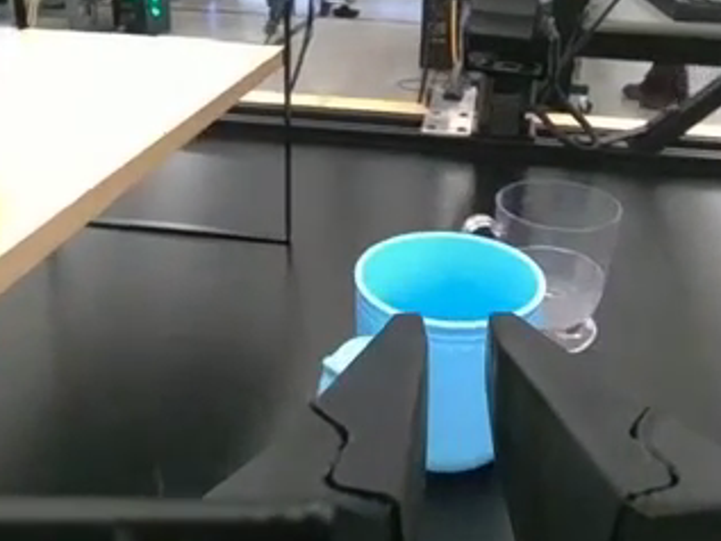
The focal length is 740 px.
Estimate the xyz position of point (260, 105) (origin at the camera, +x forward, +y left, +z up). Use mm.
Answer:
(832, 113, 188)

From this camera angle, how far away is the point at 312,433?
0.233 feet

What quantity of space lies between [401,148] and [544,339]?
0.668 meters

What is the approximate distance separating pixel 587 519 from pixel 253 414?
337 mm

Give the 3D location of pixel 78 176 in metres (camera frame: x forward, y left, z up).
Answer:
(0.289, 0.110, 0.037)

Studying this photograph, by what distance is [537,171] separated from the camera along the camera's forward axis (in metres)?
0.696

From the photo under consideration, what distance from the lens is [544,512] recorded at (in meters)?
0.080

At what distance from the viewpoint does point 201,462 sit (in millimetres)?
362

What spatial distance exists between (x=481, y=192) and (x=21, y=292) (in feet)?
1.232

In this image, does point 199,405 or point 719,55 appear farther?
point 719,55

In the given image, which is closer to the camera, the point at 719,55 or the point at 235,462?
the point at 235,462

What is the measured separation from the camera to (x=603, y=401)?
7.6 centimetres

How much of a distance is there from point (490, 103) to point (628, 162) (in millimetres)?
152

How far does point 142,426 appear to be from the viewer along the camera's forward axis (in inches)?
15.15

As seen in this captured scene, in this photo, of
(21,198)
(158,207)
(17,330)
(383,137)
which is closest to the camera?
(21,198)

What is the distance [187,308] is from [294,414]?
0.428ft

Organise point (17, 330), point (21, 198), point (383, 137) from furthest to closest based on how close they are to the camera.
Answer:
point (383, 137) > point (17, 330) > point (21, 198)

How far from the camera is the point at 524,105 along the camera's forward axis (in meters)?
0.732

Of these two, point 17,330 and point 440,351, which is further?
point 17,330

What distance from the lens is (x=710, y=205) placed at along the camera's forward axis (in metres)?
0.632

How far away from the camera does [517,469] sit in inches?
3.52

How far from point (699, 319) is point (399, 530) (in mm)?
463

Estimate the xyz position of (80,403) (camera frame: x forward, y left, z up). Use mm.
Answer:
(399, 147, -70)
